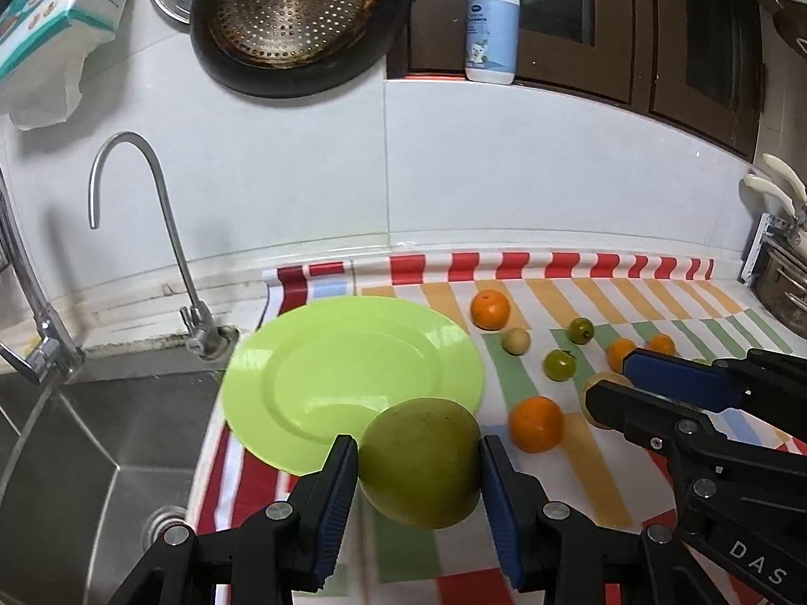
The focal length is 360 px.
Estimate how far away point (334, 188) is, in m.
0.365
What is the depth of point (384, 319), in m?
0.357
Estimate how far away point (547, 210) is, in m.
0.415
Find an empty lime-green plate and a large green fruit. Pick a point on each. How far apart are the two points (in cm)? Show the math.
Empty lime-green plate: pixel (328, 377), depth ≈ 30.1 cm
Large green fruit: pixel (421, 470), depth ≈ 10.6 cm
Gap across the image ≈ 7.9 cm
Depth gap = 30.1 − 10.6 = 19.5 cm
Total distance = √(gap across the image² + depth gap²) = √(7.9² + 19.5²) = 21.0 cm
